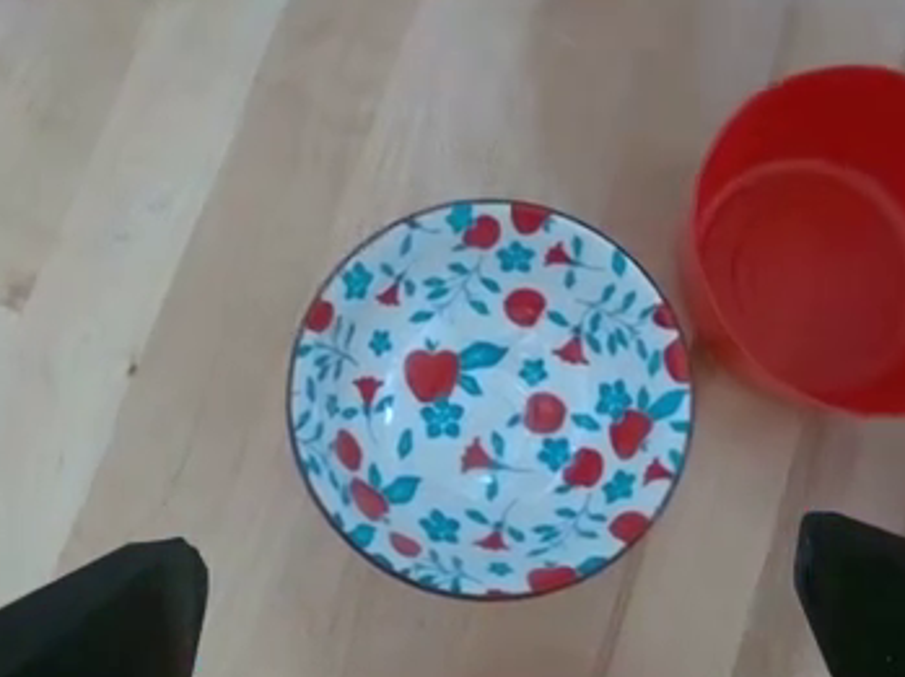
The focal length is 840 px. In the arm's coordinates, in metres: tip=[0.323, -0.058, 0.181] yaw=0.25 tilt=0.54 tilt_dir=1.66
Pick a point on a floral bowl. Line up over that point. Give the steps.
Floral bowl: pixel (493, 387)
Where the gripper would land: (410, 551)
Error right in the image ≈ 0.033 m
Error up in the image ≈ 0.056 m
Image right, in the arm's axes = (cos(yaw), sin(yaw)) = (cos(0.25), sin(0.25)) = (0.969, 0.247)
Image up, in the arm's axes = (-sin(yaw), cos(yaw)) = (-0.247, 0.969)
Move = error right × image right + error up × image up = 0.033 × (0.969, 0.247) + 0.056 × (-0.247, 0.969) = (0.018, 0.062) m
Target = tip + move = (0.323, -0.058) + (0.018, 0.062) = (0.341, 0.004) m
Length of the move = √(0.018² + 0.062²) = 0.065 m
Lined up before moving (within 0.02 m)? 0.065 ≥ 0.02, so no
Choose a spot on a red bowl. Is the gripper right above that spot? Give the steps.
Red bowl: pixel (867, 239)
Where the gripper would land: (410, 551)
Error right in the image ≈ 0.176 m
Error up in the image ≈ 0.114 m
Image right, in the arm's axes = (cos(yaw), sin(yaw)) = (cos(0.25), sin(0.25)) = (0.969, 0.247)
Image up, in the arm's axes = (-sin(yaw), cos(yaw)) = (-0.247, 0.969)
Move = error right × image right + error up × image up = 0.176 × (0.969, 0.247) + 0.114 × (-0.247, 0.969) = (0.142, 0.154) m
Target = tip + move = (0.323, -0.058) + (0.142, 0.154) = (0.465, 0.096) m
Length of the move = √(0.142² + 0.154²) = 0.209 m
Lined up (within 0.02 m)? 0.209 ≥ 0.02, so no
